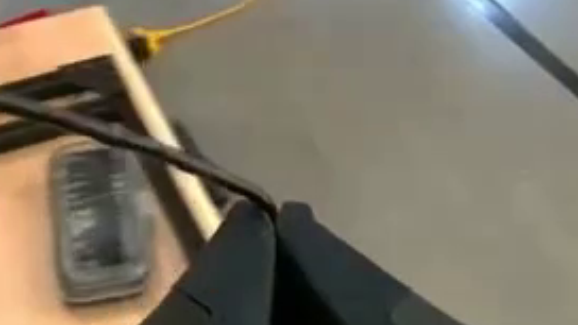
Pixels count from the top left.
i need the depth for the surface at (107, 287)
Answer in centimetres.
53.6 cm, roughly.
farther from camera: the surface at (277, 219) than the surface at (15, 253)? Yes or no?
No.
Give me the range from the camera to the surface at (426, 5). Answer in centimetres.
It's about 224.1 cm away.
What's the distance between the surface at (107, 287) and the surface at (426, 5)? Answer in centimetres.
~189.9 cm
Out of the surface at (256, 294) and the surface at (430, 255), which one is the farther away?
I'd go with the surface at (430, 255).
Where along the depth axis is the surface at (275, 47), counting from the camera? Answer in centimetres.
Somewhere near 202.2 cm.
